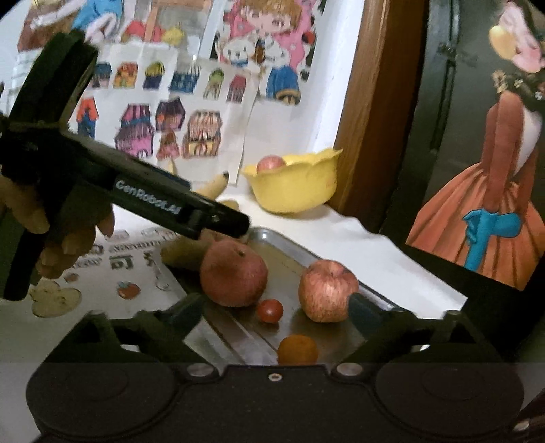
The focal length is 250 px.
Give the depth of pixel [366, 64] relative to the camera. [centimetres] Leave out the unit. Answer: 49.5
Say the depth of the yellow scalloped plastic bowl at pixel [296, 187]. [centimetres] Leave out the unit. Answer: 45.0
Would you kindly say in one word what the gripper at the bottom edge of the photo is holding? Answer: Nothing
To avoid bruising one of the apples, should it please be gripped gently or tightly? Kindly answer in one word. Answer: Gently
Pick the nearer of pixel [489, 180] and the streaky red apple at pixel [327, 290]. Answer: streaky red apple at pixel [327, 290]
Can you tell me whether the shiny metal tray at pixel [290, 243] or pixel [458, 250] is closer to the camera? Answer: shiny metal tray at pixel [290, 243]
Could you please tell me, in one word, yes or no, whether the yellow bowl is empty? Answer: No
